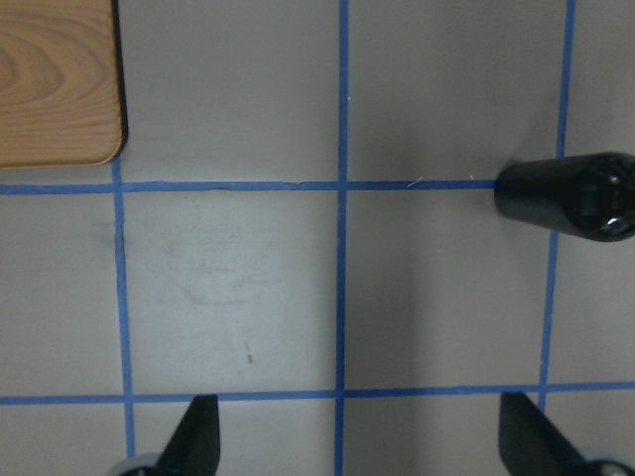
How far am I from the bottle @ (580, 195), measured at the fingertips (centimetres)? My estimate: 28.9 cm.
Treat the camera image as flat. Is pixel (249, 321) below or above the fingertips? Pixel (249, 321) appears above the fingertips in the camera image.
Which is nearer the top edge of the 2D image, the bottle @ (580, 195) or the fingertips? The bottle @ (580, 195) is closer to the top edge than the fingertips.
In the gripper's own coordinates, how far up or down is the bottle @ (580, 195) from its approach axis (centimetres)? The gripper should go 7.0 cm up.
